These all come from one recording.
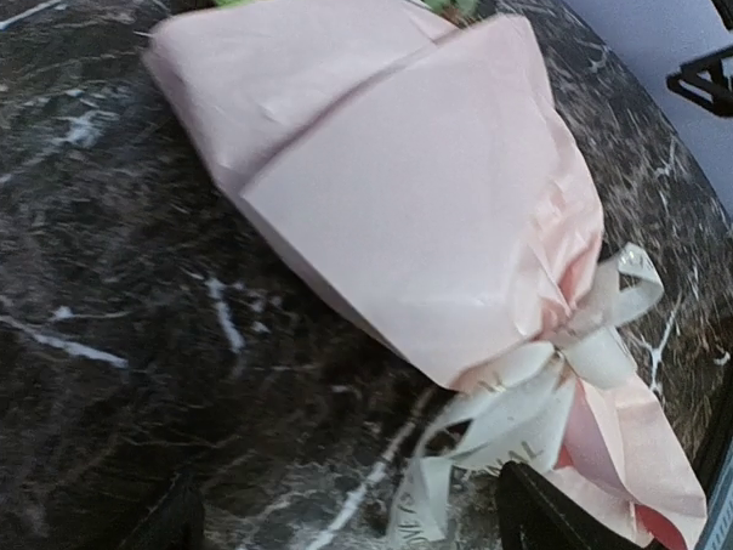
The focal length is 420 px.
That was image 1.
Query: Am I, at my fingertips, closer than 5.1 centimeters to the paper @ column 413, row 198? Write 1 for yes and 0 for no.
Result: 0
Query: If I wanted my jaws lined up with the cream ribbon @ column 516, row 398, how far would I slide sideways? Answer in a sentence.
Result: The off-center distance of the cream ribbon @ column 516, row 398 from the gripper centerline is 6.9 centimeters to the right.
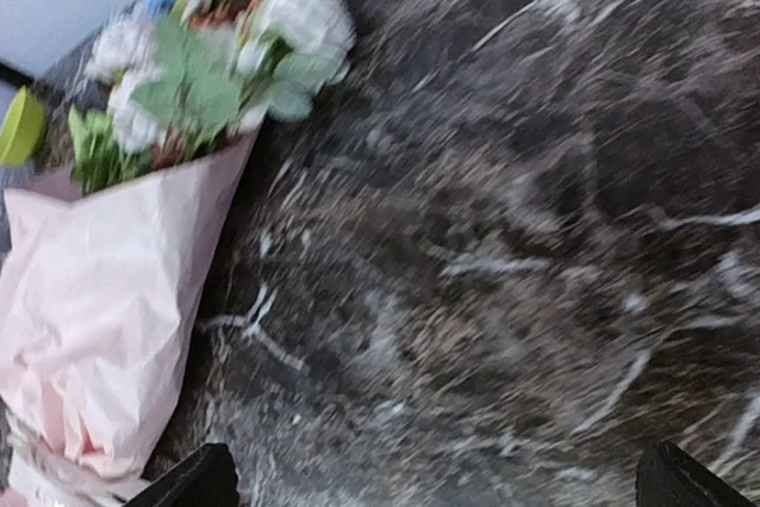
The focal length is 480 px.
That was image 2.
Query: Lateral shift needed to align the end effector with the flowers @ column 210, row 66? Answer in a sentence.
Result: The left/right displacement of the flowers @ column 210, row 66 relative to the tool tip is 13.1 centimeters to the left.
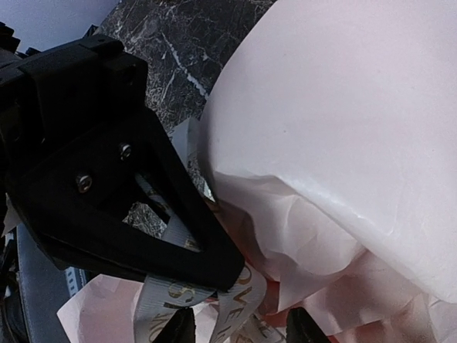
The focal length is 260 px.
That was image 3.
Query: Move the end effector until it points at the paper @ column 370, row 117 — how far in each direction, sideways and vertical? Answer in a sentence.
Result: Lining up the fingers on the paper @ column 370, row 117 means moving them 3.2 centimeters to the right and 7.7 centimeters up.
